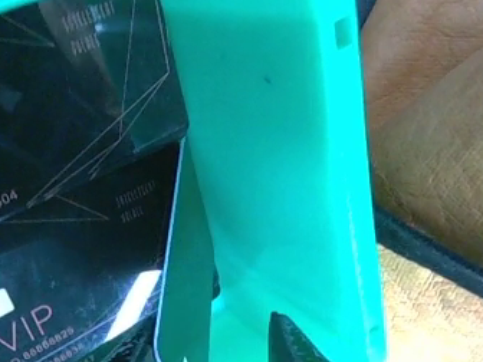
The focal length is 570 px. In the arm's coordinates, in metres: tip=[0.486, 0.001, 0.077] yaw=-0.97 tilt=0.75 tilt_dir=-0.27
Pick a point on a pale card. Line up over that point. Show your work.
Pale card: pixel (186, 325)
Spot straight below the gripper: (186, 307)
Error right in the picture: about -0.005 m
Error up in the picture: about 0.000 m
Picture right, in the arm's axes = (cos(yaw), sin(yaw)) = (cos(-0.97), sin(-0.97)) = (0.565, -0.825)
Picture up, in the arm's axes = (-sin(yaw), cos(yaw)) = (0.825, 0.565)
Move = error right * picture right + error up * picture up = -0.005 * (0.565, -0.825) + 0.000 * (0.825, 0.565) = (-0.003, 0.004) m
New position = tip + move = (0.486, 0.001) + (-0.003, 0.004) = (0.483, 0.005) m
Distance to move = sqrt((-0.003)^2 + 0.004^2) = 0.005 m
Lined up before the move (within 0.02 m)? 0.005 < 0.02, so yes
